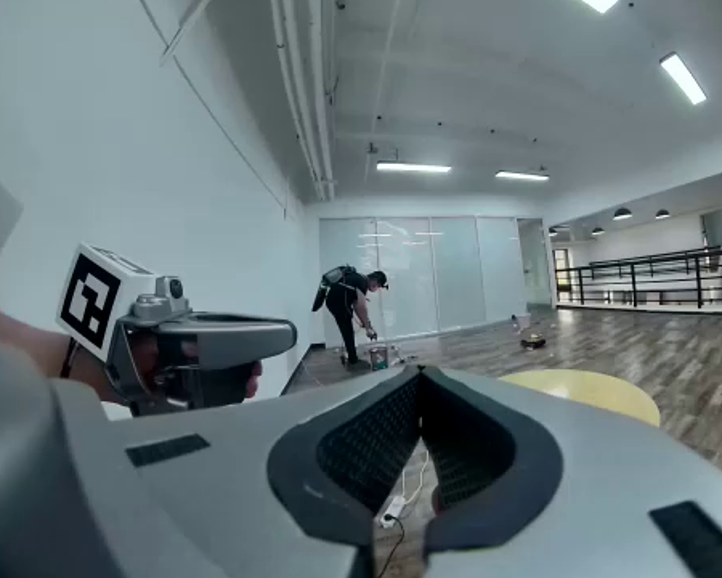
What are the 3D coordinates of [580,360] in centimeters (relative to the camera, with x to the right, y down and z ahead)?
(237.1, 91.4, 201.7)

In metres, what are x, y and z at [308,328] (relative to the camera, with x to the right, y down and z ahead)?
(-0.917, 0.690, 4.382)

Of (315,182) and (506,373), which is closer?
(506,373)

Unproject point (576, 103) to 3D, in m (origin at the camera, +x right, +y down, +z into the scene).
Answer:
(3.220, -2.856, 2.115)

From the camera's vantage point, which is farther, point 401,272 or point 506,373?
point 401,272

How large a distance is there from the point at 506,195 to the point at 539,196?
1119 millimetres

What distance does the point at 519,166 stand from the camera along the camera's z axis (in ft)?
13.60

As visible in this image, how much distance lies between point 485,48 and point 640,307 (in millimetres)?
5127

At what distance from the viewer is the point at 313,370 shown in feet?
10.95

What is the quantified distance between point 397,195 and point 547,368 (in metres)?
3.88

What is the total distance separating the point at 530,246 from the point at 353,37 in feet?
18.36

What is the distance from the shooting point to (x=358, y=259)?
14.818 feet

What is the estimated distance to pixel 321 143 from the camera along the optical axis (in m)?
2.52

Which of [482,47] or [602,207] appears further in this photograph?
[602,207]

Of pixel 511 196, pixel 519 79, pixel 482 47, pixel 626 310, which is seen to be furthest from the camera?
pixel 511 196

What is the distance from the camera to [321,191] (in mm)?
3918

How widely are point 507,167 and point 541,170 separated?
3.577 ft

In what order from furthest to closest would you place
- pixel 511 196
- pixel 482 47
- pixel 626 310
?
pixel 511 196
pixel 626 310
pixel 482 47

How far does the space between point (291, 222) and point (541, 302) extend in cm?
573.4

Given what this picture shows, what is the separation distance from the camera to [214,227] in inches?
57.13

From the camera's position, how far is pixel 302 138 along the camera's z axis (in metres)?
2.39

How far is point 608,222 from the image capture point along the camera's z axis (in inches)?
148.33

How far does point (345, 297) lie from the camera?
10.544 ft
